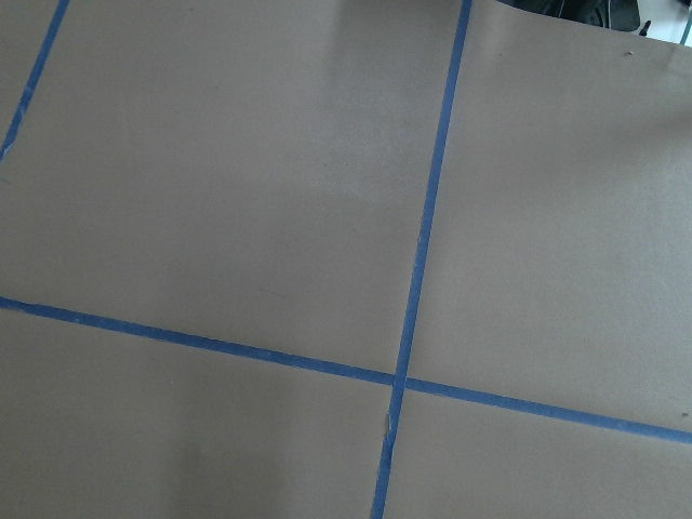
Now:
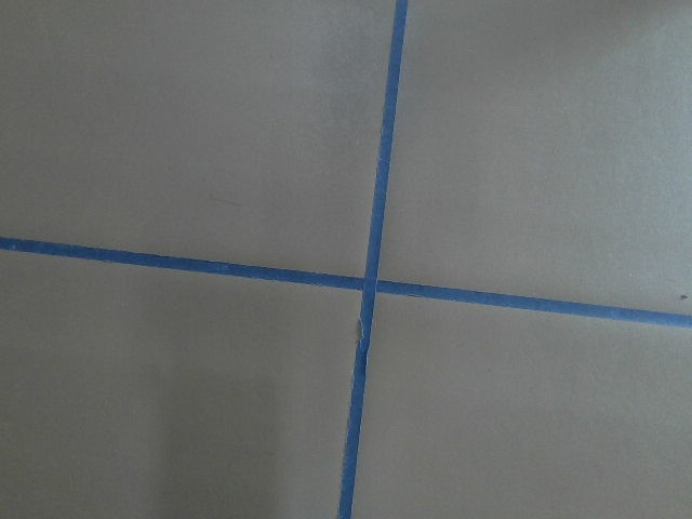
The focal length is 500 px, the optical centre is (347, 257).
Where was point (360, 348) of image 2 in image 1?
[387, 441]
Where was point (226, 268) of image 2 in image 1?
[269, 355]
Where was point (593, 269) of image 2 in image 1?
[603, 382]
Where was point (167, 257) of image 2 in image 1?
[216, 341]
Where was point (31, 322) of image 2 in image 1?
[85, 393]
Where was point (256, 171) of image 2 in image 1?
[303, 267]
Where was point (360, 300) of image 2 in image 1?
[390, 395]
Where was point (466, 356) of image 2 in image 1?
[484, 456]
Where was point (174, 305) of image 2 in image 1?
[219, 386]
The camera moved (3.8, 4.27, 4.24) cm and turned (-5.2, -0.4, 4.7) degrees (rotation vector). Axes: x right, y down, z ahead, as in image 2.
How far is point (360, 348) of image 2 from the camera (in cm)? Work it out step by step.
In image 1: (387, 441)
Lens distortion: small
With the camera's turn undone = (387, 441) rotated by (5.2, 0.4, -4.7) degrees = (402, 387)
Shift in x = 402 - 360 = 42 px
Pixels from centre = 402 - 347 = 55 px
Depth = (focal length × move right - pixels from centre × move ahead) / shift = (500 × 3.8 - 55 × 4.24) / 42 = (1900 - 233.2) / 42 = 1666.8 / 42 = 39.7 cm
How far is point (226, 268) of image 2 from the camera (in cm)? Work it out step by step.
In image 1: (269, 355)
Lens distortion: small
With the camera's turn undone = (269, 355) rotated by (5.2, 0.4, -4.7) degrees = (280, 314)
Shift in x = 280 - 226 = 54 px
Pixels from centre = 280 - 347 = -67 px
Depth = (focal length × move right - pixels from centre × move ahead) / shift = (500 × 3.8 - (-67) × 4.24) / 54 = (1900 - (-284.08)) / 54 = 2184.08 / 54 = 40.4 cm
